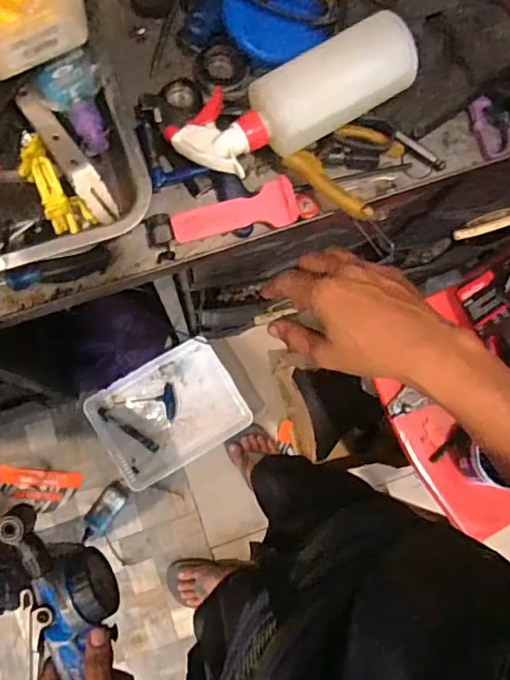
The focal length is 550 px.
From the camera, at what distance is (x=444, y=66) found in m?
0.56

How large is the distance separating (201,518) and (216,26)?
1.09 metres

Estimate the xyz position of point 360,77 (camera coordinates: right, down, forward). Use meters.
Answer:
(0.090, -0.225, 0.473)

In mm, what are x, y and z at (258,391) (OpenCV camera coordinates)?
(8, 129, 1392)

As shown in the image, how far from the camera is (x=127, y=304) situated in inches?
46.81

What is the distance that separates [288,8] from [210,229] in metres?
0.24

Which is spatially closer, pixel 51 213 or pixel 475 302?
pixel 51 213

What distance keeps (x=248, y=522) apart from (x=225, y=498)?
0.08 meters

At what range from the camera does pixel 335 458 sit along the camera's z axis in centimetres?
134.0

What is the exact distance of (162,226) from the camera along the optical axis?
0.52m

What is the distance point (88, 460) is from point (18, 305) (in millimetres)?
871

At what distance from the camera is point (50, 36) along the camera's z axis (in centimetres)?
41.1

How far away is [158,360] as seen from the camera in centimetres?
135.8

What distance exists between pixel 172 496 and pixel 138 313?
1.503 ft

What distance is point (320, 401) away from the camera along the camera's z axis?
4.433ft

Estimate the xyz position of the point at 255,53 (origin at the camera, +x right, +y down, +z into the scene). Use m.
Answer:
(0.000, -0.285, 0.547)

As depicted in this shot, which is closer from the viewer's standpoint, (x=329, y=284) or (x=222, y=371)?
(x=329, y=284)

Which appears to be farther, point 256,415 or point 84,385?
point 256,415

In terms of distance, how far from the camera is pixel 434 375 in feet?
1.28

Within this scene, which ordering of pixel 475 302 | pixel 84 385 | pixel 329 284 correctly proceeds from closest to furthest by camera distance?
pixel 329 284, pixel 475 302, pixel 84 385

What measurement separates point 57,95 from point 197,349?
3.077ft

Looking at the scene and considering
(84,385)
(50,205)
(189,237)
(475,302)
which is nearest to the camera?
(50,205)

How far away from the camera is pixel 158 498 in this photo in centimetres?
132.8
